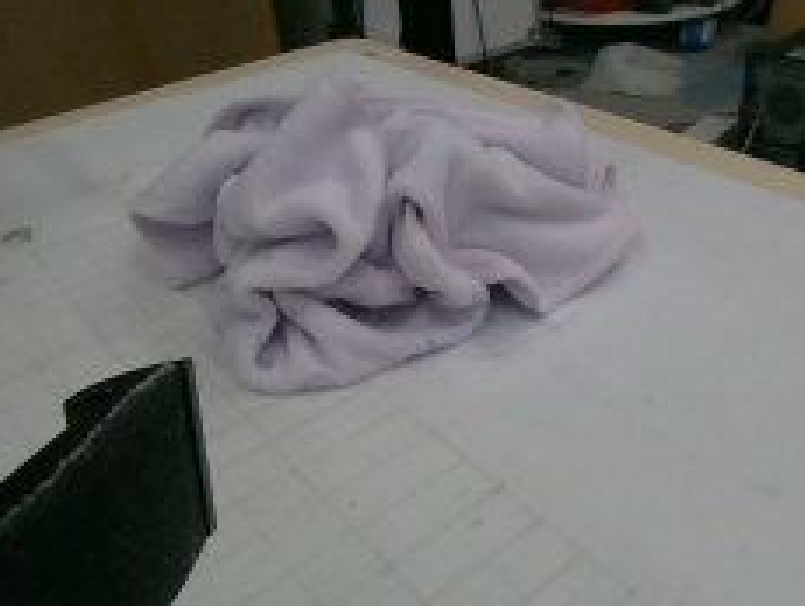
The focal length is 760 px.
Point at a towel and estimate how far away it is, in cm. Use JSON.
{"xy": [376, 215], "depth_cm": 30.7}
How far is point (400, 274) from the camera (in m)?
0.320
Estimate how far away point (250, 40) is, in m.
1.989
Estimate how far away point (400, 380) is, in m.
0.315
